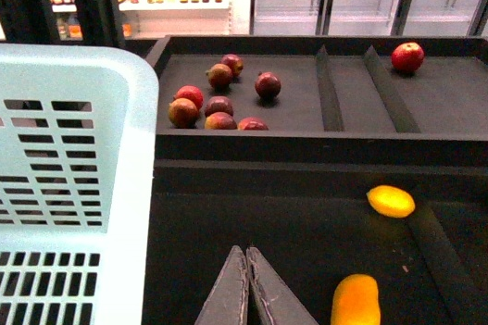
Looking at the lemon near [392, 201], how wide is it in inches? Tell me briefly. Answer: I'd say 2.2 inches.
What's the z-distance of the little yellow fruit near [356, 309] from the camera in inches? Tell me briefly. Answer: Around 20.2 inches.
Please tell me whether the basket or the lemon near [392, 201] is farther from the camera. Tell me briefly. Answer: That would be the lemon.
